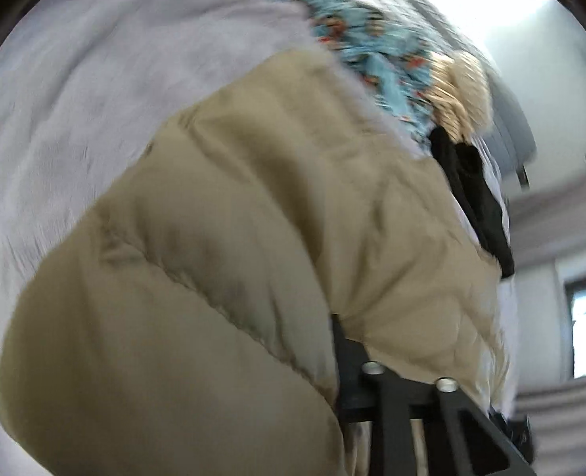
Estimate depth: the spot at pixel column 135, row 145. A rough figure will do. Maybe 11cm.
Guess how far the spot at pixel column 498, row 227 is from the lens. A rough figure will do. About 53cm from the camera.
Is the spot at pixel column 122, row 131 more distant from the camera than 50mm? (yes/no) Yes
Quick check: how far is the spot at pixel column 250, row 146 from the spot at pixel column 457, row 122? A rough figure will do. Somewhere around 84cm.
